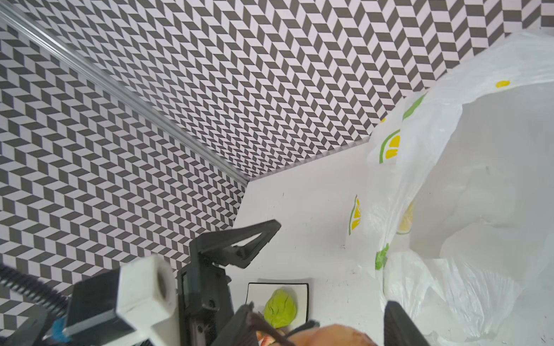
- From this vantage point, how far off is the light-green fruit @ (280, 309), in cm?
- 50.3 cm
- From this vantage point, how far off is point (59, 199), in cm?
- 67.6 cm
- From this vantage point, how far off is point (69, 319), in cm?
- 13.7 cm
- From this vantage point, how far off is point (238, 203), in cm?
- 102.4 cm
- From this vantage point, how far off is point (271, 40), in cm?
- 49.8 cm
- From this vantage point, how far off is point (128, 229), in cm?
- 76.9 cm
